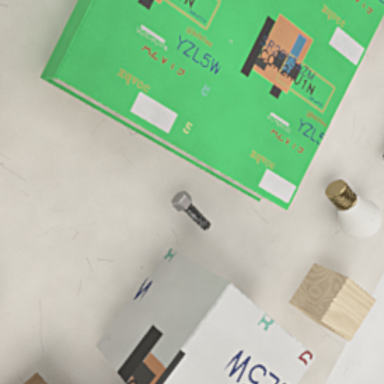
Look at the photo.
measured depth of the box at (x=205, y=353) - 10.2 inches
shallower of the book at (x=229, y=47) and the cube at (x=333, y=302) - The book
pixel (x=291, y=303) z distance from camera - 14.1 inches
the bolt at (x=190, y=209) depth (from camera) - 12.1 inches
depth reading for pixel (x=259, y=164) - 11.8 inches
nearer of pixel (x=355, y=245) and pixel (x=122, y=223) - Pixel (x=122, y=223)
